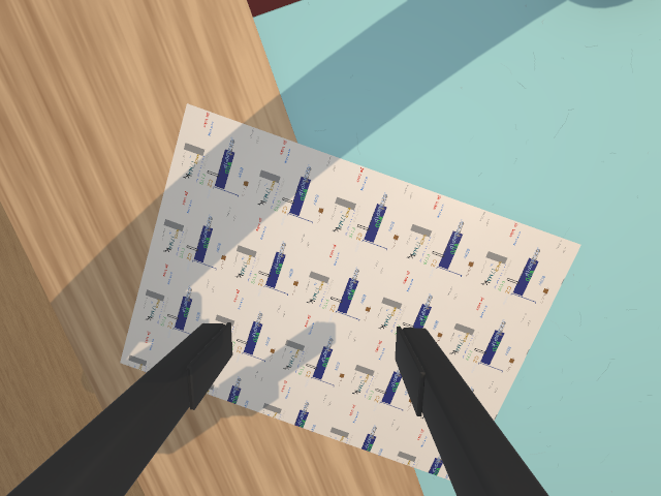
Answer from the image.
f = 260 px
[request] For this image, is the surface at (452,275) less than 0.3 m away from the camera?
[reply] yes
[request] Tell me how far into the scene the surface at (139,295) sits, measured from the camera. A rough figure will do.
[reply] 0.20 m
[request] Guess how far the surface at (406,16) is from the lens. A rough figure will do.
[reply] 0.17 m
